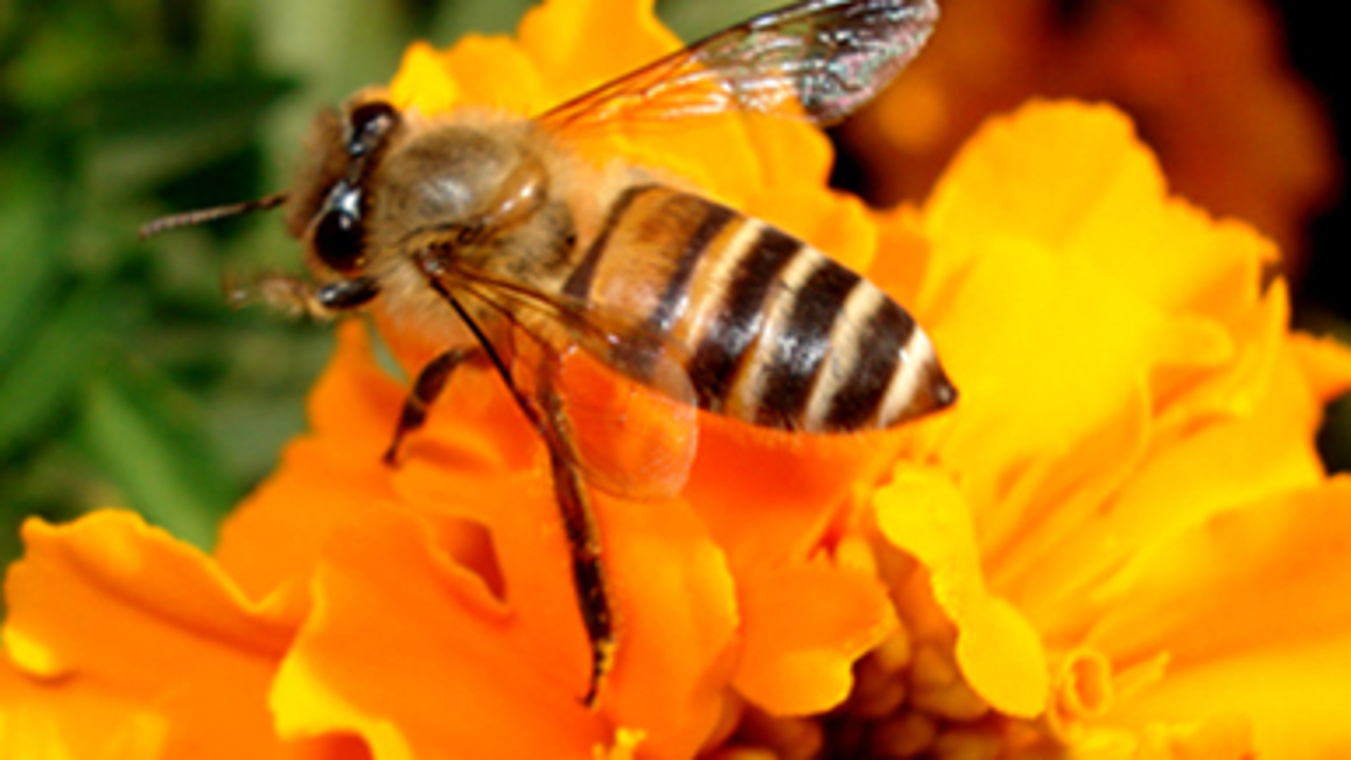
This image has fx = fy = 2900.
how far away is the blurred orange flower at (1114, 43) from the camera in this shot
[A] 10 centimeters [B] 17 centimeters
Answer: A
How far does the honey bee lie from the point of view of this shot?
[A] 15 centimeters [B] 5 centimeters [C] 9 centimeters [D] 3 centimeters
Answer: B
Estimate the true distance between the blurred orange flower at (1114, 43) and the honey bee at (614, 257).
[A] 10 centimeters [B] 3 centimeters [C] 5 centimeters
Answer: C
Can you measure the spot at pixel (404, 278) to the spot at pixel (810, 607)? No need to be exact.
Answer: 1 centimeter.
